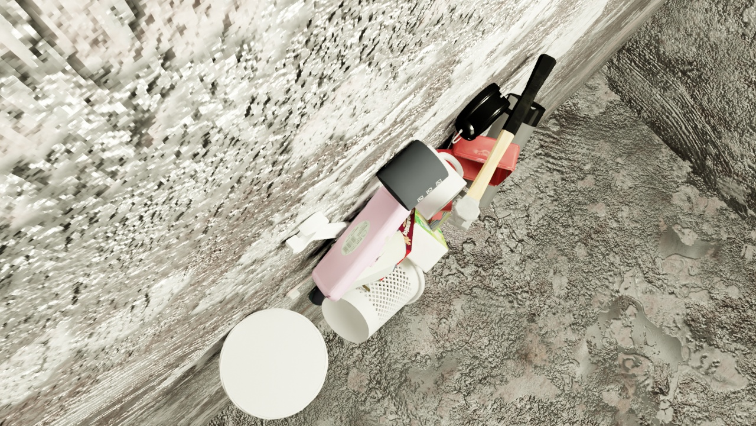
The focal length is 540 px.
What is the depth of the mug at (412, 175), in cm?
79.5
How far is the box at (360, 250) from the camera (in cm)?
89.6
